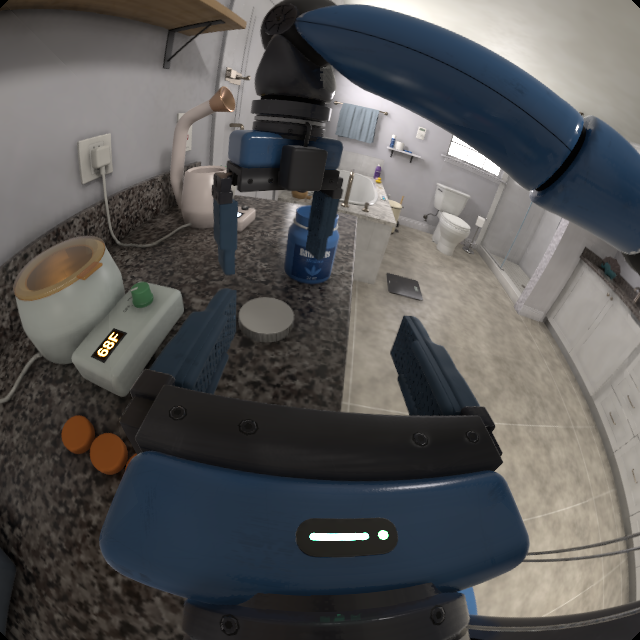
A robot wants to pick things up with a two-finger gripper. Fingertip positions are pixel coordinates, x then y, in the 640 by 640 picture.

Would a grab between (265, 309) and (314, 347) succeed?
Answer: No

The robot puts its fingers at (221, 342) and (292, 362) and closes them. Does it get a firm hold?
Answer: No

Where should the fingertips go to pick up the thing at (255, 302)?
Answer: [[231, 319], [300, 322]]

